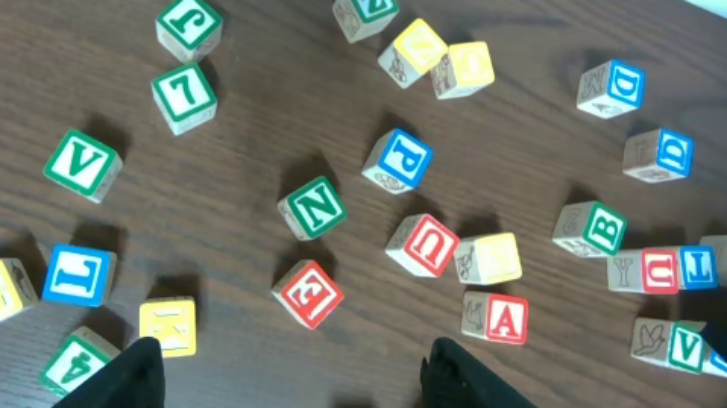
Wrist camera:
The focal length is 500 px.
> Q: fingertip offset to the butterfly block at pixel column 190, row 20 in gripper frame?
61 mm left, 35 mm up, 244 mm forward
> Robot self-check: advance 200 mm in gripper direction; still short of the blue block at pixel column 82, row 266? Return a boolean.
false
> quick check: the blue block at pixel column 82, row 266 left or right of the tool tip
left
